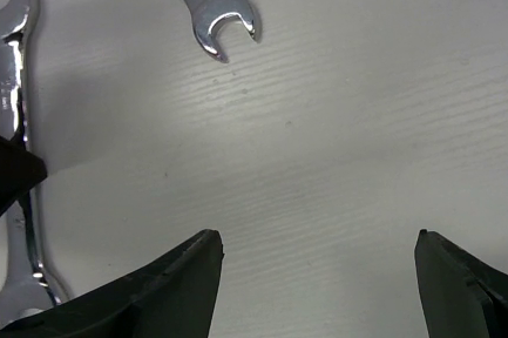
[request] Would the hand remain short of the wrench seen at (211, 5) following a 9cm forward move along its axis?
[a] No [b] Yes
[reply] b
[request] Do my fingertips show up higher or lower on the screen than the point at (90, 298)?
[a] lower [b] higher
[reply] b
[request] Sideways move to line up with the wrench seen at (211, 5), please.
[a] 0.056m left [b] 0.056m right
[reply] a
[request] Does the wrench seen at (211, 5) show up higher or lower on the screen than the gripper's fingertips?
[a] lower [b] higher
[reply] b
